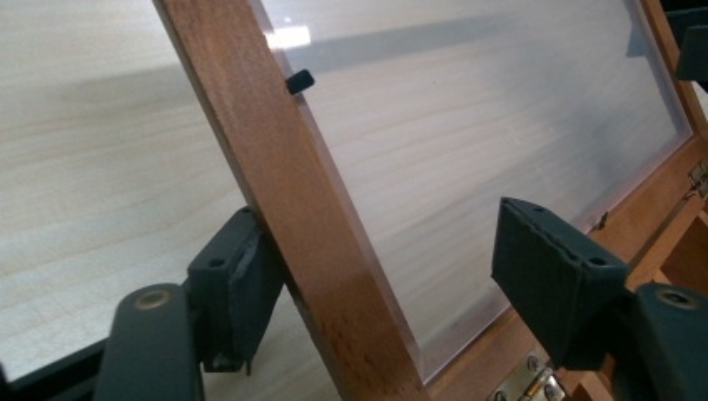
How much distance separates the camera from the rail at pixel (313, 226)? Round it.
8cm.
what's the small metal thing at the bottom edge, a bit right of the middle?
a metal hinge
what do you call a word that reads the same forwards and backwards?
it's called a palindrome, like 'level'.
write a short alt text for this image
a robot gripper's dark jaws on either side of a wooden frame with a clear panel, over a pale wood-grain surface.
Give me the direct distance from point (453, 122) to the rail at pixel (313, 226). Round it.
16cm.
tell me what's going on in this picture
two dark gripper fingers are at an open, hinged wooden lid with a clear panel in it, above a light wood-grain surface.
